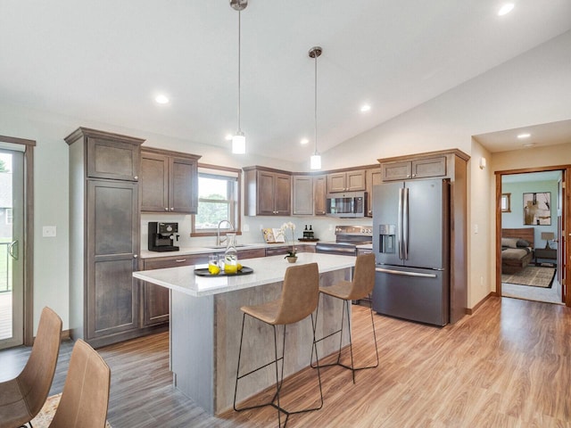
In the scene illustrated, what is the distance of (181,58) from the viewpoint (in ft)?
9.89

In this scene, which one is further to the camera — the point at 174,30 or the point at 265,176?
the point at 265,176

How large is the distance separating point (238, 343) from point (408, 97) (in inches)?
158

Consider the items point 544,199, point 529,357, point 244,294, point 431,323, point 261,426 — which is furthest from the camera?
point 544,199

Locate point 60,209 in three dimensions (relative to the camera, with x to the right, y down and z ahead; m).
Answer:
(-2.41, -0.04, 3.47)

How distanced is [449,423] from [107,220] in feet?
11.1

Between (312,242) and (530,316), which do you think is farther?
(312,242)

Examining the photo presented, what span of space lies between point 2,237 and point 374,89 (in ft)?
14.8

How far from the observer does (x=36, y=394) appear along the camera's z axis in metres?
1.50

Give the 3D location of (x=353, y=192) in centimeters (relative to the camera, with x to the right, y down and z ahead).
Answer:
(113, -36, 536)

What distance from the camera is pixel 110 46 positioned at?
2723 millimetres

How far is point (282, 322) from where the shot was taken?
2084 millimetres

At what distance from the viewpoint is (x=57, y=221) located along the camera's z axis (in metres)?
3.45

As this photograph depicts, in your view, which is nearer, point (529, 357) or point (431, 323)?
point (529, 357)

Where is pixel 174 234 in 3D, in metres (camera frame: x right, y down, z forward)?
(-1.51, 0.28, 4.41)

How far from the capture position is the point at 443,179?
13.2ft

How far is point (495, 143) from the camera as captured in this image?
4.85 m

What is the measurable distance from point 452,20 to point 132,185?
12.1 ft

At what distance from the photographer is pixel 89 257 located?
3.21 m

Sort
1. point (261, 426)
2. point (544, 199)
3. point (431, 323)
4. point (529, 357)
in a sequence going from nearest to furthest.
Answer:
point (261, 426)
point (529, 357)
point (431, 323)
point (544, 199)

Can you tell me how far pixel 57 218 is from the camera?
346 cm

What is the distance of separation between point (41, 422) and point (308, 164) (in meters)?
5.21

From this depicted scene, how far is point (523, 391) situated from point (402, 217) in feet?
7.11
